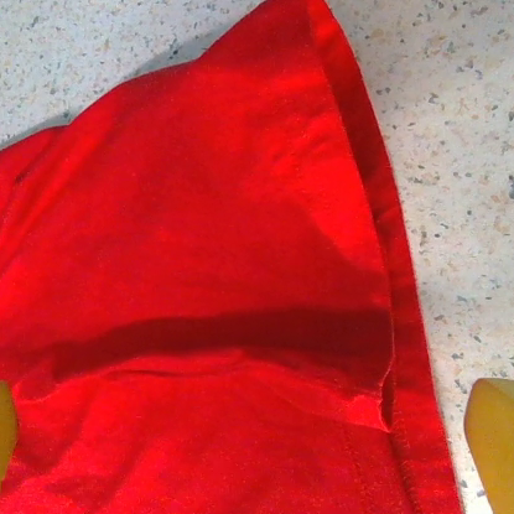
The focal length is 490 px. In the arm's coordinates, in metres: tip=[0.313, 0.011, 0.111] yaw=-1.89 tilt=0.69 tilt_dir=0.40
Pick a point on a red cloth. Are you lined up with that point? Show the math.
Red cloth: pixel (176, 266)
Going straight down, the gripper lands at: (356, 333)
Error right in the image ≈ -0.082 m
Error up in the image ≈ 0.021 m
Image right, in the arm's axes = (cos(yaw), sin(yaw)) = (cos(-1.89), sin(-1.89)) = (-0.314, -0.949)
Image up, in the arm's axes = (-sin(yaw), cos(yaw)) = (0.949, -0.314)
Move = error right × image right + error up × image up = -0.082 × (-0.314, -0.949) + 0.021 × (0.949, -0.314) = (0.046, 0.071) m
Target = tip + move = (0.313, 0.011) + (0.046, 0.071) = (0.359, 0.082) m
Distance to move = √(0.046² + 0.071²) = 0.085 m
Lined up (within 0.02 m)? 0.085 ≥ 0.02, so no
